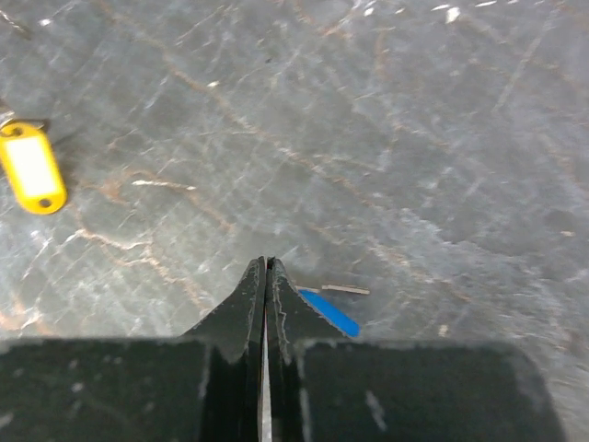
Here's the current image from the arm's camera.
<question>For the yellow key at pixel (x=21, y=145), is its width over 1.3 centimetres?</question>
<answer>yes</answer>
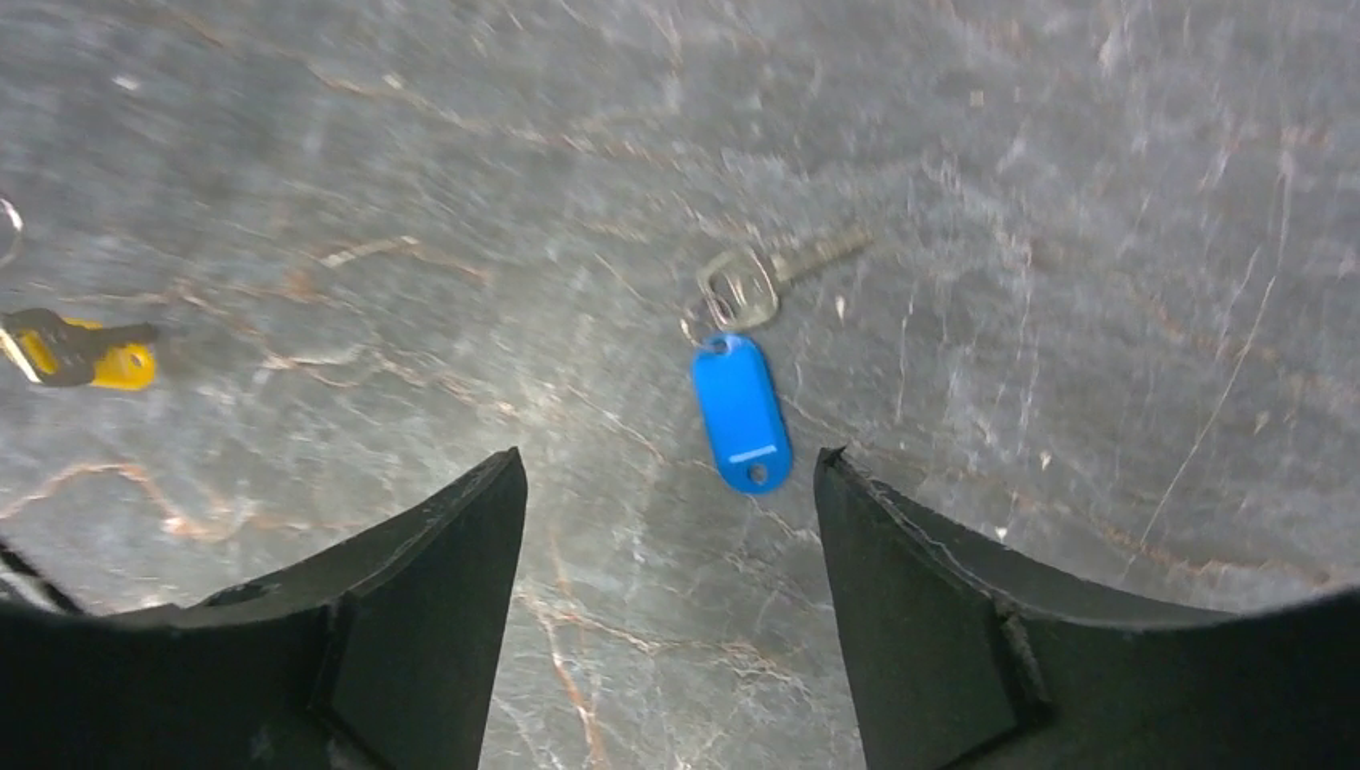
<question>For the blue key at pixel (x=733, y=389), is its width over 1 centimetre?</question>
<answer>yes</answer>
